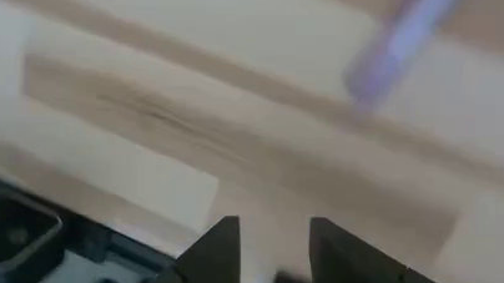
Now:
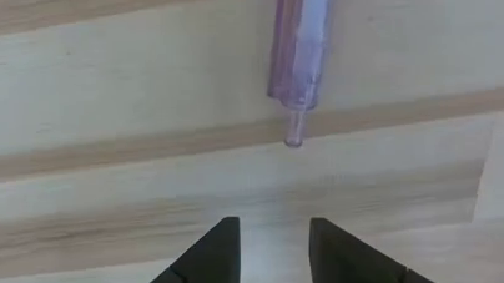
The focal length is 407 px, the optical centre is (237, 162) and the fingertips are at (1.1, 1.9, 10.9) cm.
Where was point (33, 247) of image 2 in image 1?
[123, 109]
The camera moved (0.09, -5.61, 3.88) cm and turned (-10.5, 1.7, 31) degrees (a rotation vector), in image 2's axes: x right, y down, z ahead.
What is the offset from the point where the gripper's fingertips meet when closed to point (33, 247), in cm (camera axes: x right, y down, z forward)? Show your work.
Match in image 1: (123, 109)
Lens distortion: small
Without the rotation = (123, 109) rotated by (10.5, -1.7, -31) degrees = (76, 107)
Disparity in y = 107 - 247 = -140 px
Pixels from centre = 107 - 162 = -55 px
Depth = (focal length × move down - pixels from centre × move ahead) / disparity = (407 × (-5.61) - (-55) × 3.88) / (-140) = (-2283.27 - (-213.4)) / (-140) = -2069.87 / (-140) = 14.8 cm
Right of the camera = (x - centre x) × depth / focal length = (33 - 237) × 14.8 / 407 = -7.4 cm
Down from the camera = (y - centre y) × depth / focal length = (247 - 162) × 14.8 / 407 = 3.1 cm
From the fingertips = (right, down, depth) - fingertips = (-7.4, 3.1, 14.8) - (1.1, 1.9, 10.9) = (-8.5, 1.2, 3.9) cm
Would closing now pinch that exact spot? no
